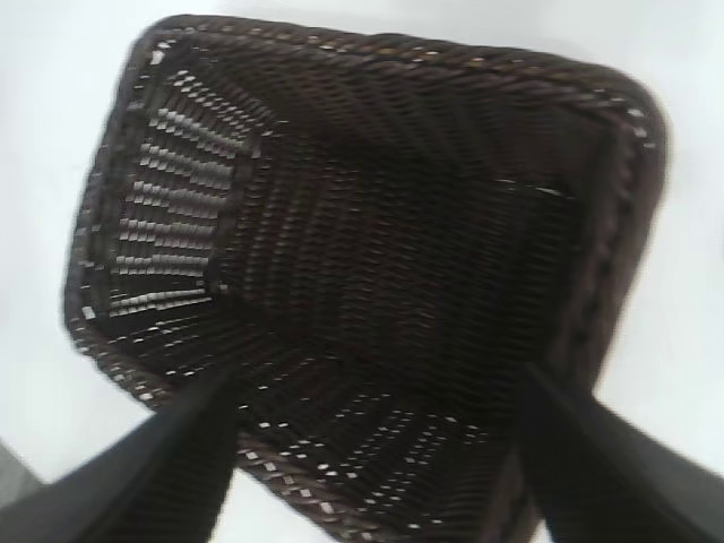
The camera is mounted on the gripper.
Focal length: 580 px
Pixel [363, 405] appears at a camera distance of 0.304 m.
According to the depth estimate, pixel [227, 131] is 0.399 m from the camera.
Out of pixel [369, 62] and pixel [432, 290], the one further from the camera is pixel [432, 290].
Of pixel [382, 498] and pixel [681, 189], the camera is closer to pixel [382, 498].
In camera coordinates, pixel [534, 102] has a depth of 0.222 m.
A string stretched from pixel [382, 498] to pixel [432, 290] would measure 0.133 m.
